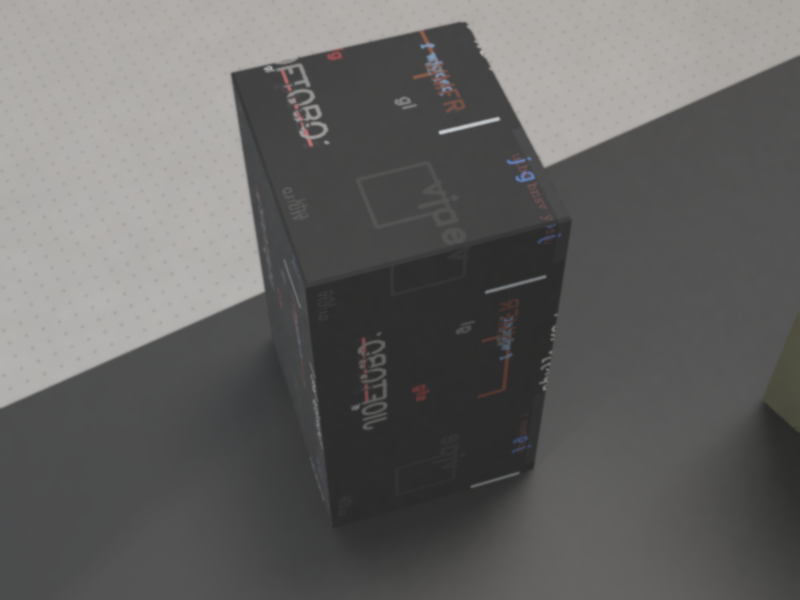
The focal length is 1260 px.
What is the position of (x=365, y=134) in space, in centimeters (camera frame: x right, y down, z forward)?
(-0.9, -4.2, 32.2)

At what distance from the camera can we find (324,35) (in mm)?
1894

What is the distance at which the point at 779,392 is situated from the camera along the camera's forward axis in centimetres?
40.7

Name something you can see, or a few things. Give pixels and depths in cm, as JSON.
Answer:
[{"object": "box", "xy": [403, 264], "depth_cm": 29.8}]

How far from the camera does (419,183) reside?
311 millimetres

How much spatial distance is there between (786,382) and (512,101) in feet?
4.72

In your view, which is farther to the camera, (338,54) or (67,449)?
(67,449)

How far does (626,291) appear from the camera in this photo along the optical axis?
44.6 centimetres

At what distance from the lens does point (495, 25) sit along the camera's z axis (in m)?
1.90

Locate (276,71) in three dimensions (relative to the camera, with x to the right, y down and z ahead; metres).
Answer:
(-0.033, -0.061, 0.336)

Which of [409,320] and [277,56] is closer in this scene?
[409,320]

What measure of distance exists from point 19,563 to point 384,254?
17.0 cm

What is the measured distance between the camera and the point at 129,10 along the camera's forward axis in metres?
1.93

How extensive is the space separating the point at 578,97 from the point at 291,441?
1.47 m

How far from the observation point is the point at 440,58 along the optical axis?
0.34 m

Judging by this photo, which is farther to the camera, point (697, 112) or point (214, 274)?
point (214, 274)

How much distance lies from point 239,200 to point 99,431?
1300 mm

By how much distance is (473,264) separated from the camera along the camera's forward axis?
12.06 inches
